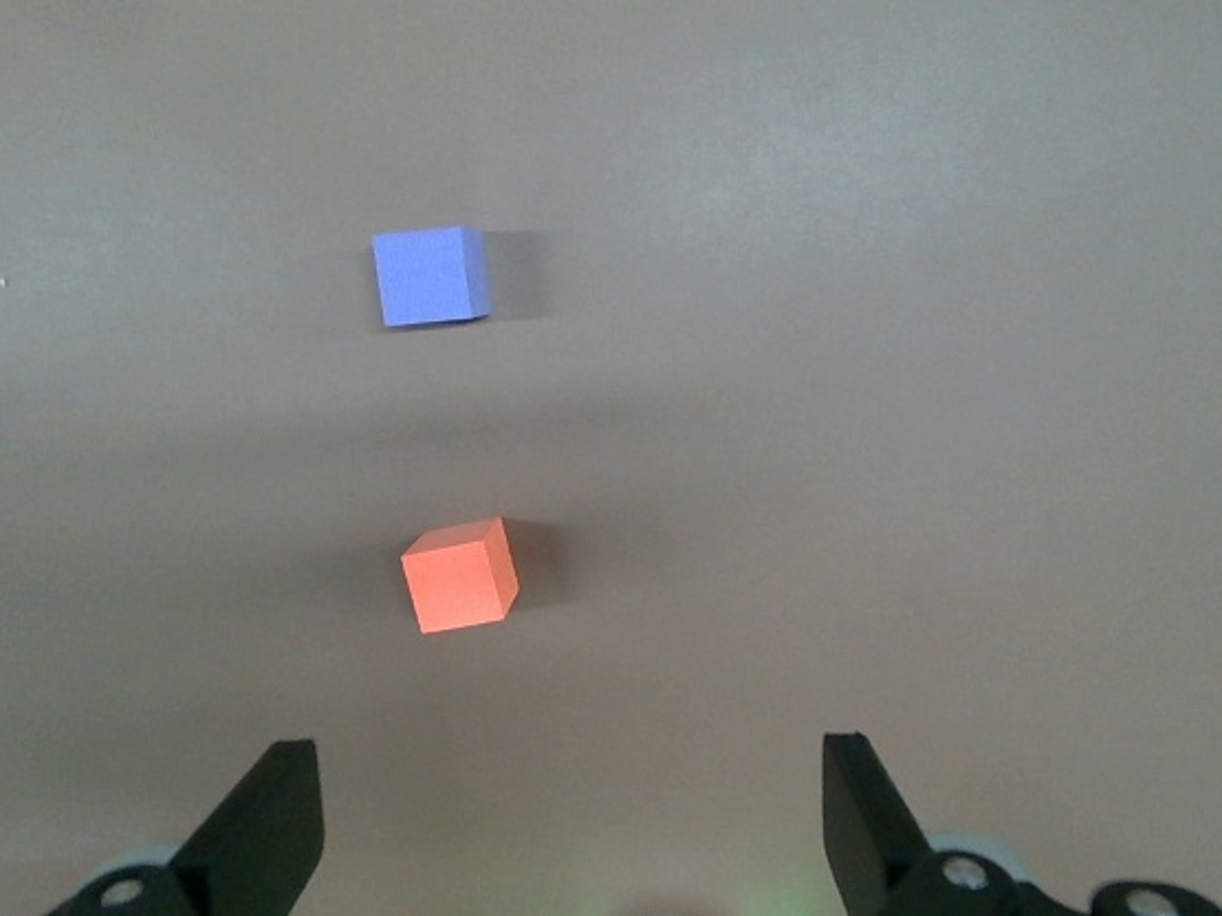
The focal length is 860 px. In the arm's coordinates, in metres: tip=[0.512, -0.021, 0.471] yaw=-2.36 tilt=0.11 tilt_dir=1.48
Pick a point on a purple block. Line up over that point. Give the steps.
Purple block: pixel (428, 276)
Where the gripper would land: (661, 400)
Gap right in the image ≈ -0.150 m
Gap up in the image ≈ 0.093 m
Image right, in the arm's axes = (cos(yaw), sin(yaw)) = (cos(-2.36), sin(-2.36)) = (-0.710, -0.704)
Image up, in the arm's axes = (-sin(yaw), cos(yaw)) = (0.704, -0.710)
Move = gap right × image right + gap up × image up = -0.150 × (-0.710, -0.704) + 0.093 × (0.704, -0.710) = (0.172, 0.040) m
Target = tip + move = (0.512, -0.021) + (0.172, 0.040) = (0.684, 0.019) m
Length of the move = √(0.172² + 0.040²) = 0.177 m
Lined up before moving (within 0.02 m)? 0.177 ≥ 0.02, so no
